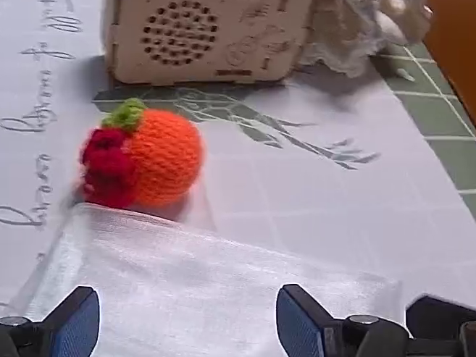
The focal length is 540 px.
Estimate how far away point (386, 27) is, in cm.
33.1
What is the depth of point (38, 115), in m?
0.28
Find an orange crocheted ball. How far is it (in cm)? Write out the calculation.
Location: (145, 156)
Edge pixels: (85, 141), (198, 179)
Span in the image = sqrt((198 - 85)^2 + (179 - 141)^2) = 119 px
Real span ≈ 5.0 cm
Distance from the camera = focal length * real span / span in the image = 540 * 5.0 / 119 = 22.7 cm
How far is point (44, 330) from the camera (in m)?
0.11
